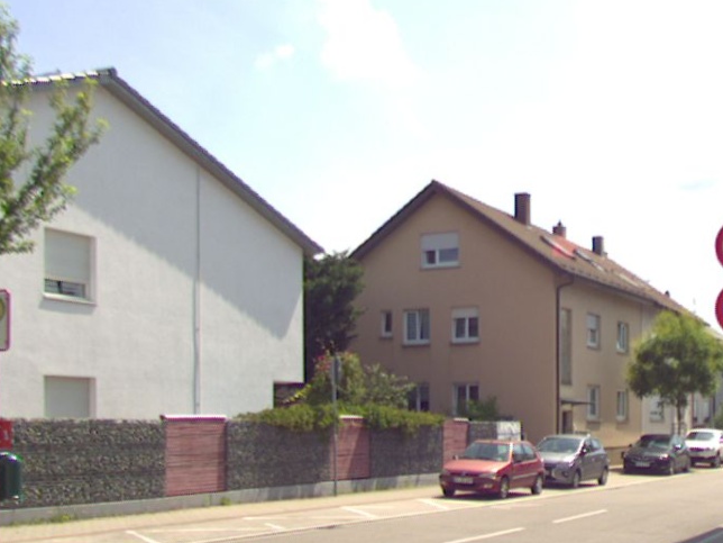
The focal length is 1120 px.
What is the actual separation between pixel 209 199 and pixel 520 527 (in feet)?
40.0

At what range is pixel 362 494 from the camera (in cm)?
2750

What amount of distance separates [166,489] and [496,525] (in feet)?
20.8

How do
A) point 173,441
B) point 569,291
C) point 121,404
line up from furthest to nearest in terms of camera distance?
1. point 569,291
2. point 121,404
3. point 173,441

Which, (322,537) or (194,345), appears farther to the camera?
(194,345)

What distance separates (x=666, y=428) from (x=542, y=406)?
49.6 ft

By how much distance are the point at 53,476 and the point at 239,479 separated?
5.00 m

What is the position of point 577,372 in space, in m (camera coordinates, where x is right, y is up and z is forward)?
(8.15, -3.64, 41.54)

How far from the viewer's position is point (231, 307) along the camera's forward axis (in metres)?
28.1

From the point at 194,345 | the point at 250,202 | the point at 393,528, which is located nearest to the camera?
the point at 393,528

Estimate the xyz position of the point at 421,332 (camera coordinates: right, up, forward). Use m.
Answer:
(2.33, -2.23, 42.69)

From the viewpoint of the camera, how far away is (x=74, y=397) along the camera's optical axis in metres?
23.8

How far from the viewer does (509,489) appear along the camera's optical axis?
26.4 metres

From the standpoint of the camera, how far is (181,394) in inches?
1035

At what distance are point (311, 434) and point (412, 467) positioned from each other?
5.22 meters

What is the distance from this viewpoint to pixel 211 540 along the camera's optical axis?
1717cm

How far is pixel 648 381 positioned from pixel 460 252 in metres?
8.93

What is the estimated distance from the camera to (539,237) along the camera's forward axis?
4892 centimetres

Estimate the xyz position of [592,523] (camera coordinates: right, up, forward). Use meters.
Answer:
(4.33, -4.56, 20.37)

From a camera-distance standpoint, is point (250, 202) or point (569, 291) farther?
point (569, 291)

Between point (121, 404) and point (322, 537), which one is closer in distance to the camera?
point (322, 537)

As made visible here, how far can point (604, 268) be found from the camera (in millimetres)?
54358

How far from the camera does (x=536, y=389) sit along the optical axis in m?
39.7
